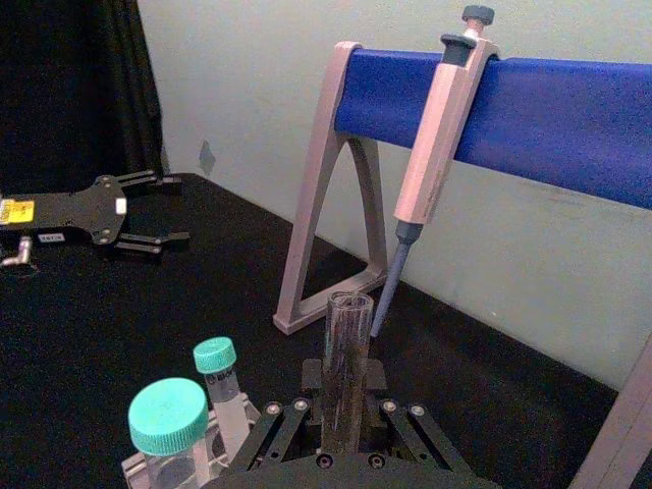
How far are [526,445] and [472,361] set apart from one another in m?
0.091

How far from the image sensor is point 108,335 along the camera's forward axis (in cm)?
40.5

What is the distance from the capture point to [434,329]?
430mm

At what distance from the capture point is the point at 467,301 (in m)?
0.455

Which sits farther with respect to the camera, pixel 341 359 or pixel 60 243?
pixel 60 243

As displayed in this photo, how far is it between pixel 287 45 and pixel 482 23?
1.221 feet

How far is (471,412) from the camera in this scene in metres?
0.335

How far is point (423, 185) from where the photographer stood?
10.33 inches

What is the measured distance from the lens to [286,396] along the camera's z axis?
347 mm

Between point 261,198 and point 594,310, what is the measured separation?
1.741 feet

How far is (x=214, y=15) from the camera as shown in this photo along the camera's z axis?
654mm

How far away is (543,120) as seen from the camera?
0.765 feet

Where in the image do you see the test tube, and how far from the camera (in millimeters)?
(347, 335), 139 millimeters

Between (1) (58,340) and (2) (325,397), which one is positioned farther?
(1) (58,340)

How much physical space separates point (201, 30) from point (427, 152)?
610mm

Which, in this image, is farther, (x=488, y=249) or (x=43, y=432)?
(x=488, y=249)

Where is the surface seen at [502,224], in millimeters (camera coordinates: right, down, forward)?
(178, -20, 397)

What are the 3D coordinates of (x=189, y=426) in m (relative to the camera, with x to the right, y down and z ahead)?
(-0.059, 0.081, 0.177)
